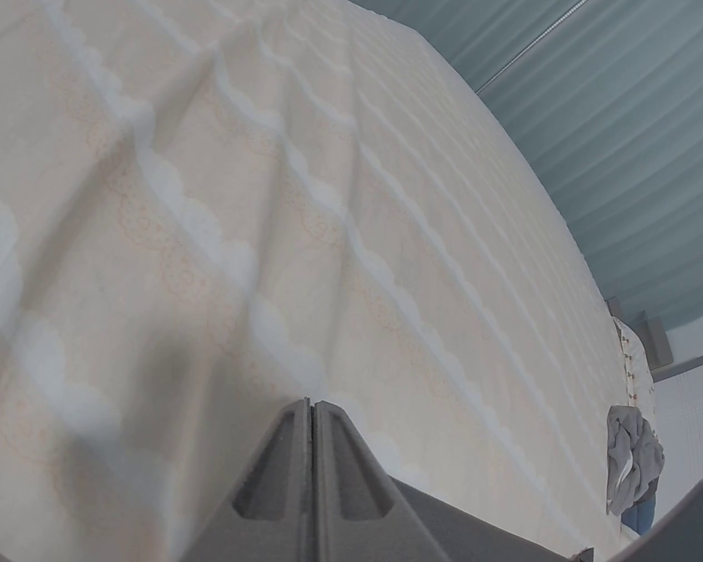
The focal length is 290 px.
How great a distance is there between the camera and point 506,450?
196 millimetres

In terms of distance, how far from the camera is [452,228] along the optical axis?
25.8cm

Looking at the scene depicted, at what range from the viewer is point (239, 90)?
0.153 m

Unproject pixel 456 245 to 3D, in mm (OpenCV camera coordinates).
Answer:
(93, -30, 249)

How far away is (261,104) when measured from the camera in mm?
159

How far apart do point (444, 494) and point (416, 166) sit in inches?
10.17

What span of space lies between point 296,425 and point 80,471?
2.82 inches

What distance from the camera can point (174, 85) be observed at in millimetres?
115

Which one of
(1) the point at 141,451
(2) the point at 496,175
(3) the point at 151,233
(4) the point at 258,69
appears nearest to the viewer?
(1) the point at 141,451

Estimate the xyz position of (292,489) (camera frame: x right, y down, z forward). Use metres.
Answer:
(-0.012, 0.047, 0.055)

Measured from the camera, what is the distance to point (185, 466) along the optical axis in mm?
77

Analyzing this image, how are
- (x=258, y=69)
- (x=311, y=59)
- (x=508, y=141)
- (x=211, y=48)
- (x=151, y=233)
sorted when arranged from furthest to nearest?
(x=508, y=141), (x=311, y=59), (x=258, y=69), (x=211, y=48), (x=151, y=233)

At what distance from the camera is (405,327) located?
0.169 m

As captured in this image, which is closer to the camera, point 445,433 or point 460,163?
point 445,433

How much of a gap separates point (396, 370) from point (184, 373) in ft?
0.345

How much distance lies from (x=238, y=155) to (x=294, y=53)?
0.169 metres

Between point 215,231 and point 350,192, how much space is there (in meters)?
0.092

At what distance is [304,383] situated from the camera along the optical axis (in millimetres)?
116

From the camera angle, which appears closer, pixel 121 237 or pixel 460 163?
pixel 121 237

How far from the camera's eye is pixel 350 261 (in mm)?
159

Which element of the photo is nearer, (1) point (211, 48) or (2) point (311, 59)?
(1) point (211, 48)

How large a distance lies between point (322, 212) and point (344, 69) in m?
0.207

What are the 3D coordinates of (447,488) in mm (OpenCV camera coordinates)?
(59, 120, 145)
